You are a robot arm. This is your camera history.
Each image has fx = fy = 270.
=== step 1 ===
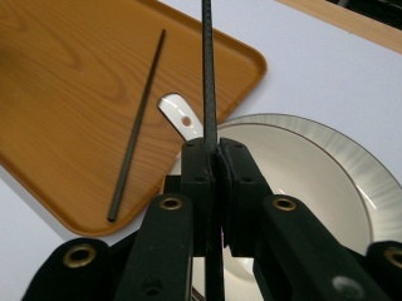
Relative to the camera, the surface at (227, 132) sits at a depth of 17.7 cm.
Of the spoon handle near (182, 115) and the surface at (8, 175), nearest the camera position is the spoon handle near (182, 115).
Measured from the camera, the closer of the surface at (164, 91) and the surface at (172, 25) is the surface at (164, 91).
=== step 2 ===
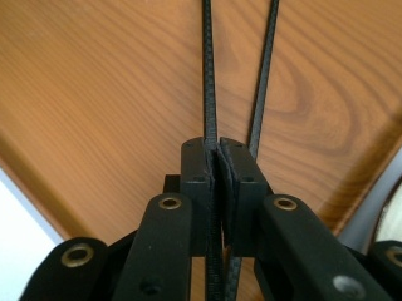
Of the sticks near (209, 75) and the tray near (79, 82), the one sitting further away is the tray.
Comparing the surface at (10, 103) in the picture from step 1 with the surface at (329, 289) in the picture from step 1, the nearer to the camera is the surface at (329, 289) in the picture from step 1.
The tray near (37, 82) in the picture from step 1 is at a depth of 27.7 cm.
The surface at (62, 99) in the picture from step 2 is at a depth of 13.8 cm.
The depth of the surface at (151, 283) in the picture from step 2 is 4.8 cm.
